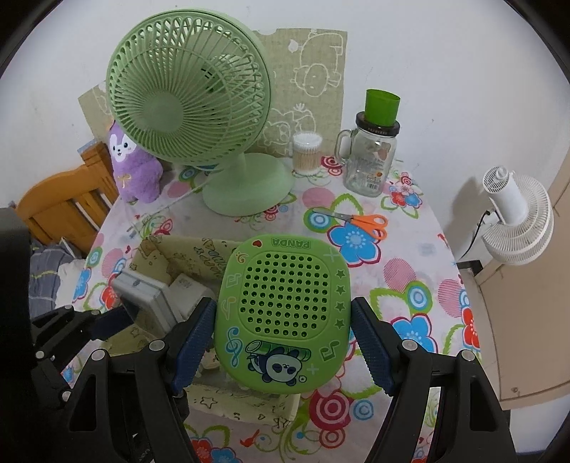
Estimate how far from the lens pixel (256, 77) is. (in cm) Roughly 16.2 centimetres.
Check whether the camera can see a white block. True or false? True.
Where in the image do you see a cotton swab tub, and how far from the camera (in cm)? (306, 152), 37.4 centimetres
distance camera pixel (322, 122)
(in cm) Roughly 40.1 centimetres.
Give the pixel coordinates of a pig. Not visible.
